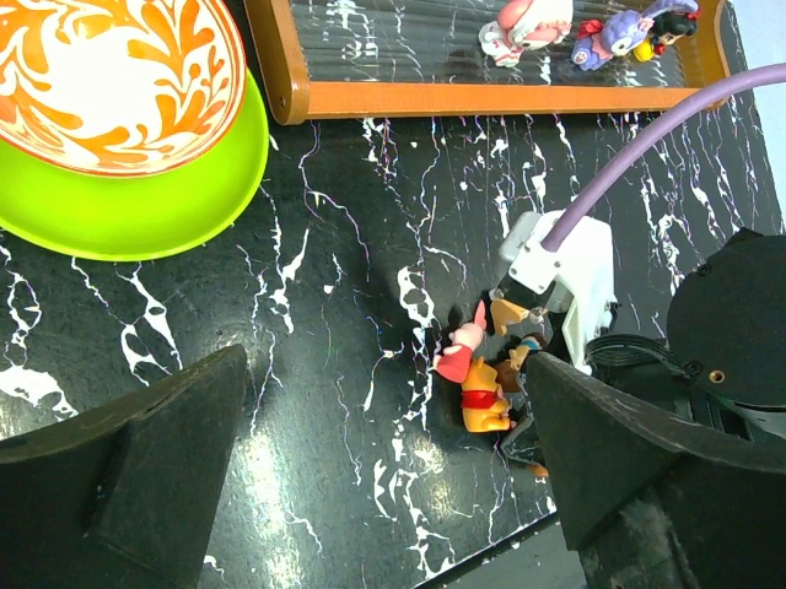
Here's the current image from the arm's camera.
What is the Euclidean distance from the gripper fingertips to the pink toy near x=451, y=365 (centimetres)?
16.8 cm
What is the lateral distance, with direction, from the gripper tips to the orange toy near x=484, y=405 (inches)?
right 2.4 in
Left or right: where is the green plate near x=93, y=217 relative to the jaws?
left
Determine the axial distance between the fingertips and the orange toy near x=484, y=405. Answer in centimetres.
6.9 cm
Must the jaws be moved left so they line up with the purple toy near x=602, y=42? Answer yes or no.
no
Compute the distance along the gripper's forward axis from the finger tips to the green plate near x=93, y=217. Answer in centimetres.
9.9 cm
